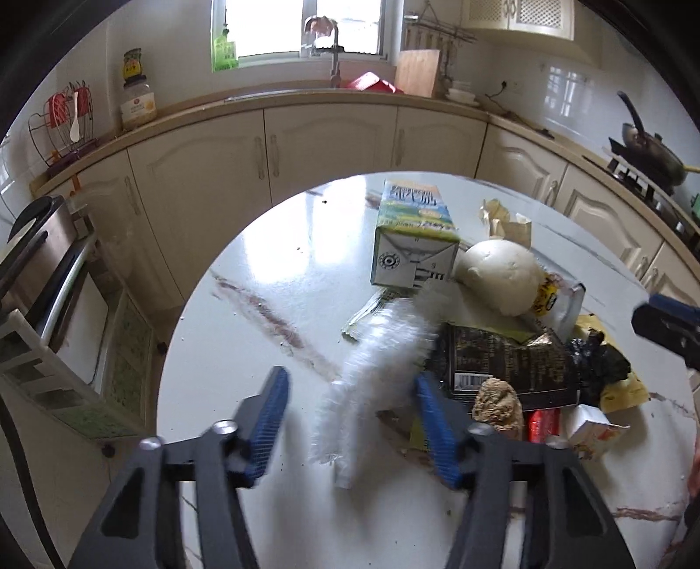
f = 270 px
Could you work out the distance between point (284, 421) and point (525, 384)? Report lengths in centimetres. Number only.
10.1
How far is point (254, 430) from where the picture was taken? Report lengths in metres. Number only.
0.066
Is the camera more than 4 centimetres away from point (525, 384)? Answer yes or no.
Yes.
